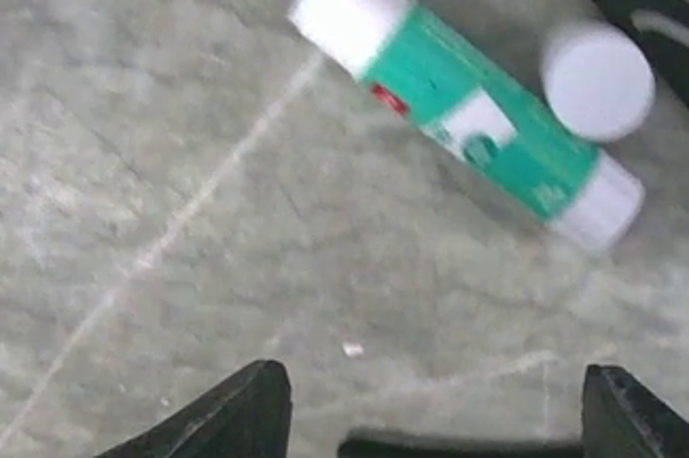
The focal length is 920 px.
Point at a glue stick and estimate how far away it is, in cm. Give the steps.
Position in the image: (363, 22)
Endpoints: (437, 142), (498, 65)
Span in the image = √((498 - 437)² + (142 - 65)²) = 98 px
Real span ≈ 1.9 cm
Distance = focal length × real span / span in the image = 920 × 1.9 / 98 = 17.8 cm
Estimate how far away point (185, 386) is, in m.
0.221
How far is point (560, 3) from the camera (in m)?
0.186
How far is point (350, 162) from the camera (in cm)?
19.9
